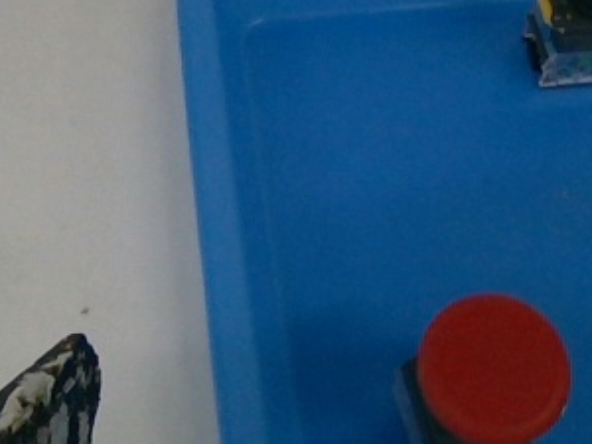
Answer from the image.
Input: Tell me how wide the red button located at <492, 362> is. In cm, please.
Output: 3.7 centimetres
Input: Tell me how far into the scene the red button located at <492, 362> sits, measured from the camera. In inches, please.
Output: 7.7 inches
